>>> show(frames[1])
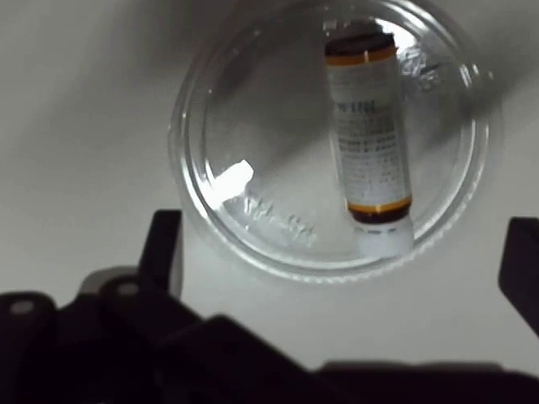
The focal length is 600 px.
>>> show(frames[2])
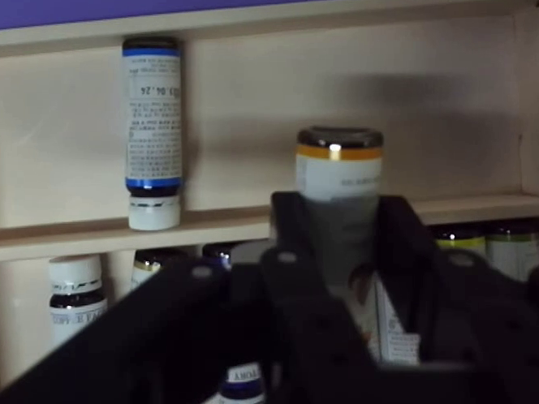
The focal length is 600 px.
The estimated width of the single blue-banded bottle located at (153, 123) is 0.022 m.
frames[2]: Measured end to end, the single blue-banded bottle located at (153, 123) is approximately 0.078 m.
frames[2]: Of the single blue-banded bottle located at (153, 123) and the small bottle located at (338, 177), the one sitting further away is the single blue-banded bottle.
